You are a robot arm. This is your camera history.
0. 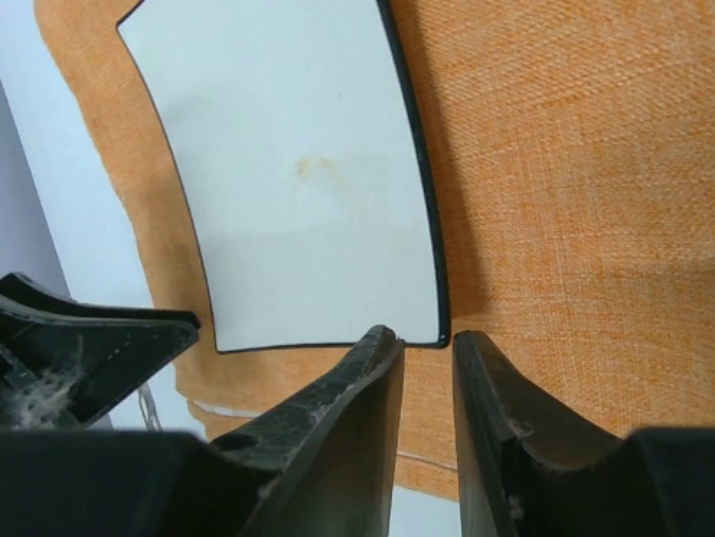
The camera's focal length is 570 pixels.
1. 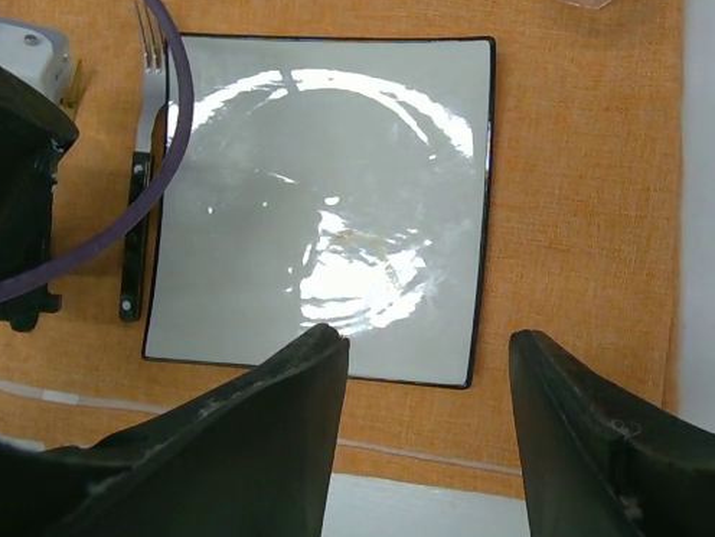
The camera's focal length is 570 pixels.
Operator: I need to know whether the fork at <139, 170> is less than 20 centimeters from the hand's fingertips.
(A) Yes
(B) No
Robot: (B)
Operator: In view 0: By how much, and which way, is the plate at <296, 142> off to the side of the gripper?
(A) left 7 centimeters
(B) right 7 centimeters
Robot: (A)
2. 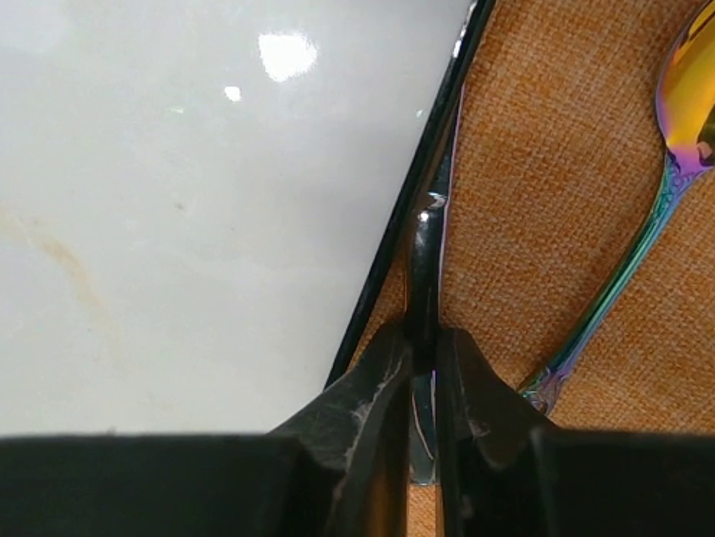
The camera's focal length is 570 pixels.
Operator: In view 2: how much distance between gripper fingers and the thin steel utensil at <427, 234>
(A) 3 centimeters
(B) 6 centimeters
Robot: (A)
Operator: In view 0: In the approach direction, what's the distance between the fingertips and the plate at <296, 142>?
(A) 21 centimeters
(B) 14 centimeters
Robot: (B)
